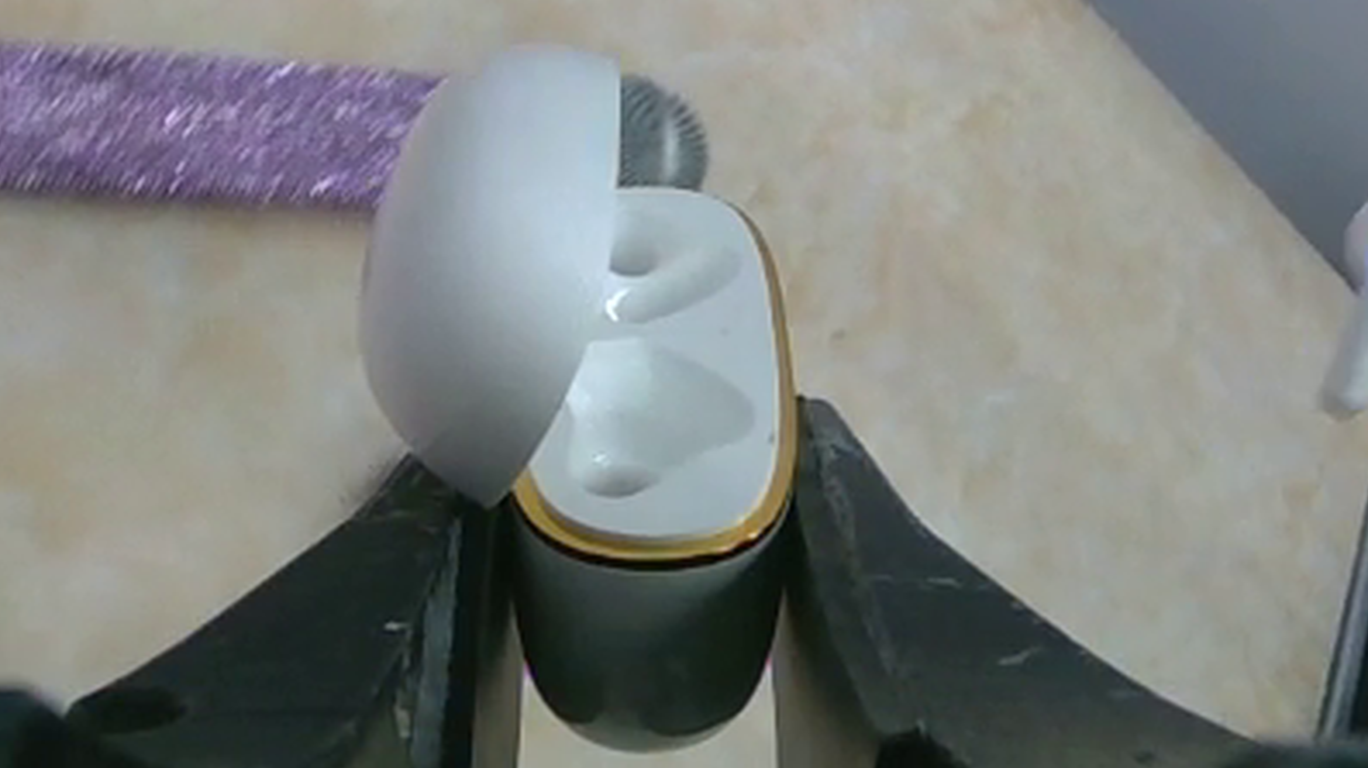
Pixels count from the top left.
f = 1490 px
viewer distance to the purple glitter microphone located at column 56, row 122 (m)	0.366
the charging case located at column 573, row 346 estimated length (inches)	2.1
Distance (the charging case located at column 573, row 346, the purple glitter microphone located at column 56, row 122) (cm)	29.9
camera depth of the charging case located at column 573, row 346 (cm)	10.5
